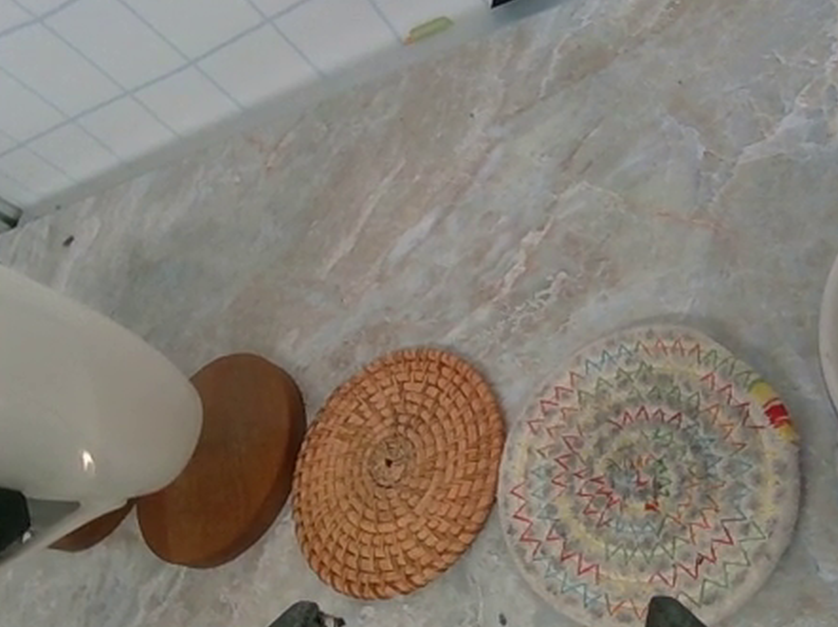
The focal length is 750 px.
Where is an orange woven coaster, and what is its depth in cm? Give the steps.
Pixel: (399, 470)
Endpoints: (377, 600), (417, 347)
Size in the image = √((417 - 377)² + (600 - 347)²) = 256 px
Real size ≈ 10.7 cm
Depth = focal length × real size / size in the image = 750 × 10.7 / 256 = 31.3 cm
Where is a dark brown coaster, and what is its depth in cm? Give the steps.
Pixel: (234, 463)
Endpoints: (181, 565), (273, 364)
Size in the image = √((273 - 181)² + (565 - 364)²) = 221 px
Real size ≈ 10.5 cm
Depth = focal length × real size / size in the image = 750 × 10.5 / 221 = 35.6 cm
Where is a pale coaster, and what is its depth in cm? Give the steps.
Pixel: (649, 480)
Endpoints: (559, 608), (743, 363)
Size in the image = √((743 - 559)² + (608 - 363)²) = 306 px
Real size ≈ 10.1 cm
Depth = focal length × real size / size in the image = 750 × 10.1 / 306 = 24.8 cm
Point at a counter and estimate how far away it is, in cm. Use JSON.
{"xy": [649, 141], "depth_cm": 31.2}
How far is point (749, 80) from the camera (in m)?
0.296
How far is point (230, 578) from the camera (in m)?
0.342
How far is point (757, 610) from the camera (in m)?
0.219
